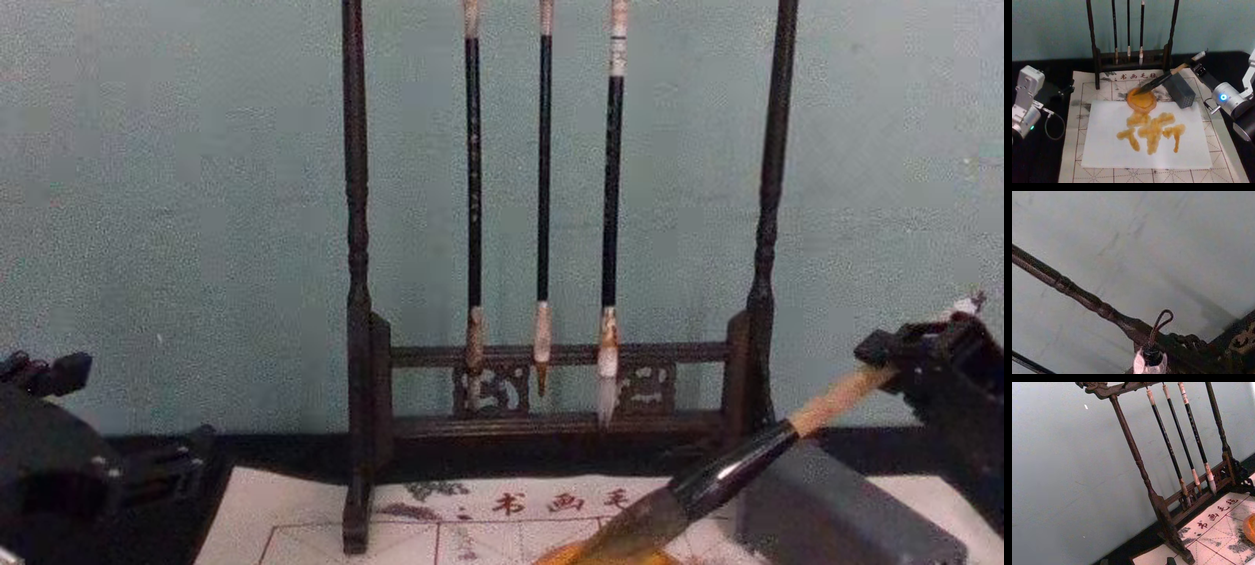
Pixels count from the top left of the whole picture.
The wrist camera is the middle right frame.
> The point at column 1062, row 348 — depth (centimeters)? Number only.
47.5
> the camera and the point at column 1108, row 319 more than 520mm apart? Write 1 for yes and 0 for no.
0
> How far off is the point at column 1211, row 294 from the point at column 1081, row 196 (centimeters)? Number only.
18.6
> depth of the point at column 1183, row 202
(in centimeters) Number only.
30.5
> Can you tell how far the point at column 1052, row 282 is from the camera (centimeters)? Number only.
24.0
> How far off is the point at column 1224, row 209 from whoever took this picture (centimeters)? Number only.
30.2
